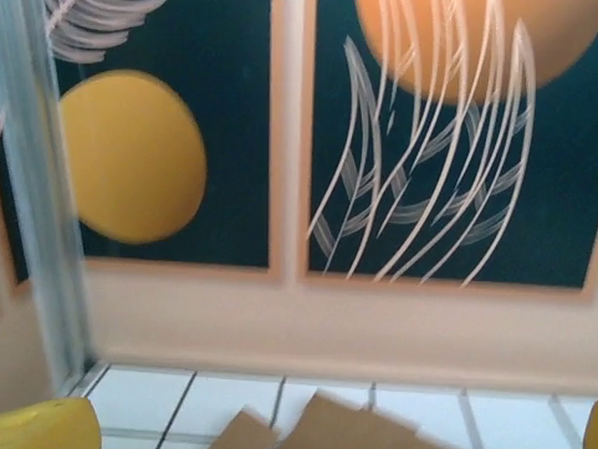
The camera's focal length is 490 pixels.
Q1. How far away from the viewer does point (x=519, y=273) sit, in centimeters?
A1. 52.0

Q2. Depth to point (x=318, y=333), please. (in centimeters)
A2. 57.0

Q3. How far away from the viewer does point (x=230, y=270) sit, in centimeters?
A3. 55.8

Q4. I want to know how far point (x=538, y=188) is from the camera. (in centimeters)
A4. 48.9

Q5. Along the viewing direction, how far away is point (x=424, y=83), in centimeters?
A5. 47.2

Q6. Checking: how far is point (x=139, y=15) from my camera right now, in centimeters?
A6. 48.4

